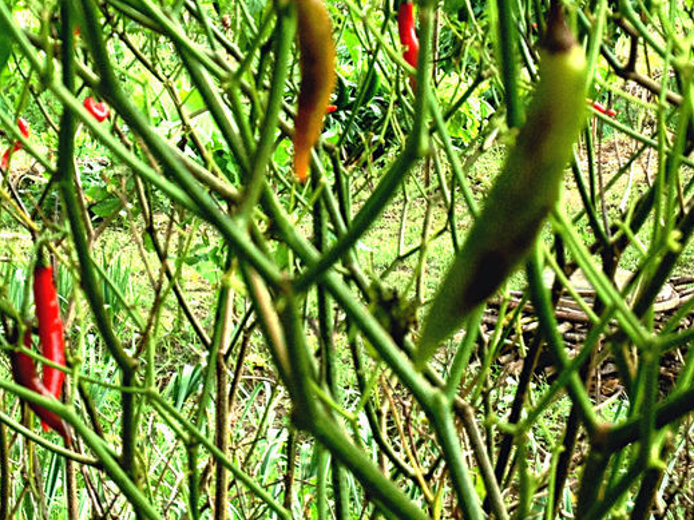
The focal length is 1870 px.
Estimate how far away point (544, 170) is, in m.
0.39
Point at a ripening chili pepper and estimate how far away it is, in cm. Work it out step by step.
Location: (516, 191)
Edge pixels: (424, 360), (582, 48)
Apparent size = sqrt((582 - 424)^2 + (360 - 48)^2) = 350 px
Actual size ≈ 7.3 cm
Depth = focal length * actual size / apparent size = 1870 * 7.3 / 350 = 39.0 cm
